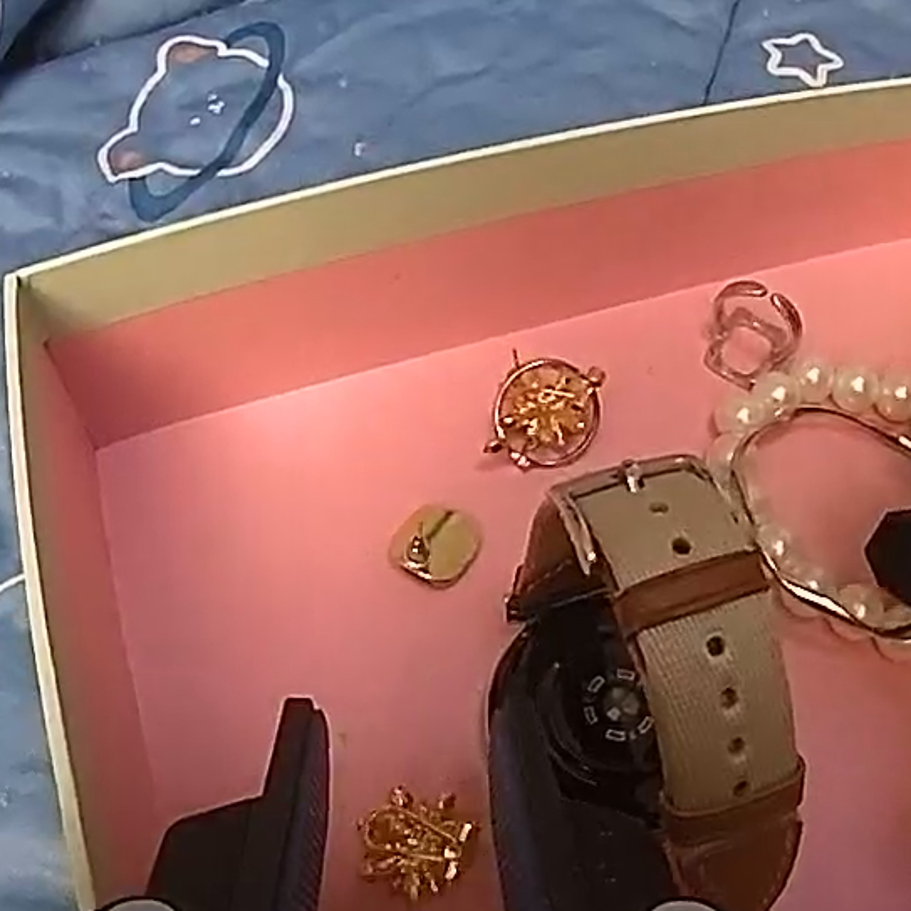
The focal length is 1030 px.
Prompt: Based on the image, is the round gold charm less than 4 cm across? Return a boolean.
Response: True

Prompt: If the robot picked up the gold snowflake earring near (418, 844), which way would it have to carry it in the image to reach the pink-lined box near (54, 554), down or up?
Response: Up.

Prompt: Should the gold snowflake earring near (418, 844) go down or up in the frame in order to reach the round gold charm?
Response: Up.

